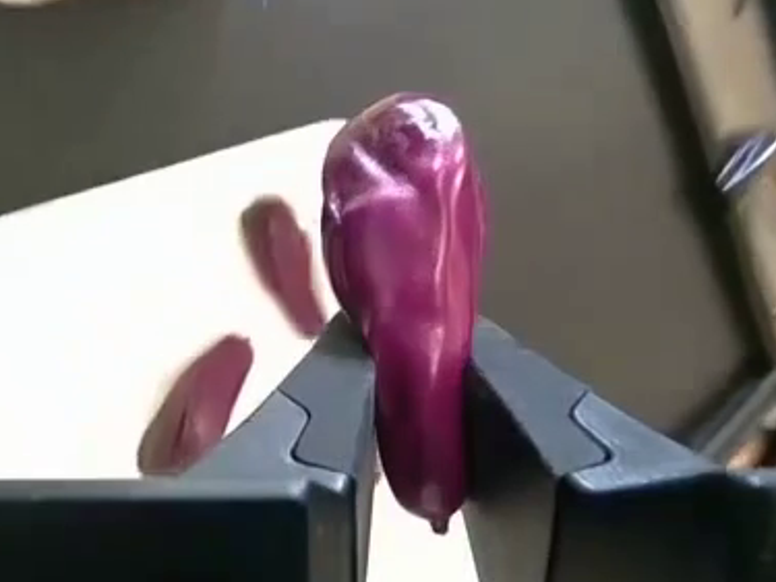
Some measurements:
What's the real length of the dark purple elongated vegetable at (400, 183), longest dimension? 5.6 centimetres
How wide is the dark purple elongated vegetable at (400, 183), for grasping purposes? 1.7 centimetres
